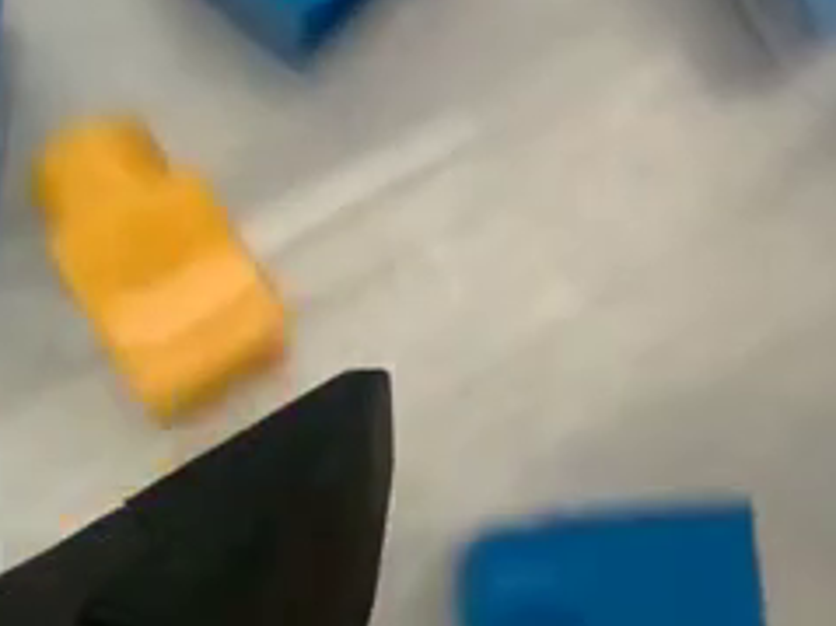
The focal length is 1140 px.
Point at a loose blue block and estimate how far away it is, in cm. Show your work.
Location: (610, 589)
Opposite edges: (455, 605), (761, 576)
Size in the image = √((761 − 455)² + (605 − 576)²) = 307 px
Actual size ≈ 6.2 cm
Distance = focal length × actual size ÷ size in the image = 1140 × 6.2 ÷ 307 = 23.0 cm
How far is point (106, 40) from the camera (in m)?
0.257
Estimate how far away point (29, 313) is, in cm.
23.9
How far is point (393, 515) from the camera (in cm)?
24.7
